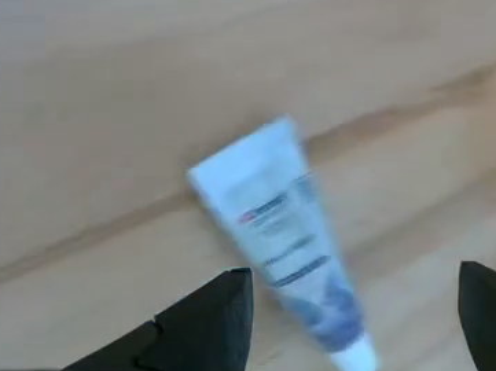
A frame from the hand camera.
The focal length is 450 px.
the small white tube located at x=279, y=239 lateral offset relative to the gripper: Left 2.1 cm.
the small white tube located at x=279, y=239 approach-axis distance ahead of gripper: 3.8 cm.
